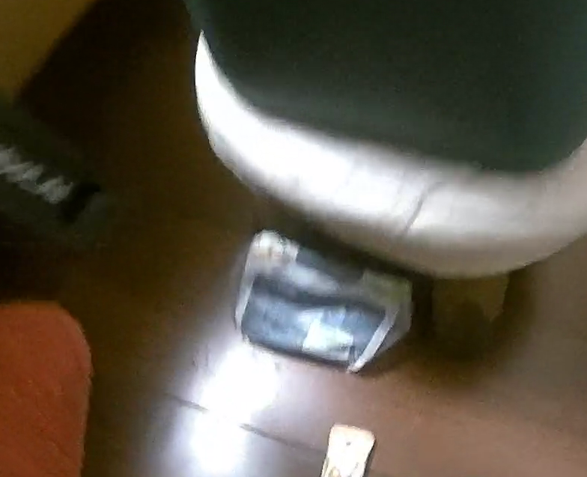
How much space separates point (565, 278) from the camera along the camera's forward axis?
1.383 ft

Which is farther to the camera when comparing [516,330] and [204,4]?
[516,330]

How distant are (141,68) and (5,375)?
0.354 metres

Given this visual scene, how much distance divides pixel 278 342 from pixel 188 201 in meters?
0.159

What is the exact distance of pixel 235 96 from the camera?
294 mm

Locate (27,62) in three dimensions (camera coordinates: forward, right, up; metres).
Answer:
(0.342, -0.177, 0.129)

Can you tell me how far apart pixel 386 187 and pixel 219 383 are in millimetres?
216

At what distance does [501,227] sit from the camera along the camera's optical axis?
0.813 feet

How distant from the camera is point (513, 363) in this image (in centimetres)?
39.0

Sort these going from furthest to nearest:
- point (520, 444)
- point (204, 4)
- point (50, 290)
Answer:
1. point (50, 290)
2. point (520, 444)
3. point (204, 4)

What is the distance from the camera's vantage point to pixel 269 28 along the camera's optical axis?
0.764 ft

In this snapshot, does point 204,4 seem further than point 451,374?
No

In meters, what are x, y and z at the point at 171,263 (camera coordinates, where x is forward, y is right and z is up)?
(0.460, -0.102, -0.019)

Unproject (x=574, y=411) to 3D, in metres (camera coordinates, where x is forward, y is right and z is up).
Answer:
(0.369, 0.214, -0.120)

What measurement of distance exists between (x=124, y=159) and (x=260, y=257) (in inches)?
8.05

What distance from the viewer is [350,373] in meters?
0.398

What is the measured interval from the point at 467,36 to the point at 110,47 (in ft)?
1.614

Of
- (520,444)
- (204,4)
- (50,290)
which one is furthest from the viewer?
(50,290)

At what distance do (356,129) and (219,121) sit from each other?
80mm

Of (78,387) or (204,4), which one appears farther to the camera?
(78,387)

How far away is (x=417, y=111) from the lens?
0.246 meters

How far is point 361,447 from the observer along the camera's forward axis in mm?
370

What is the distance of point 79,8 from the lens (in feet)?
1.224
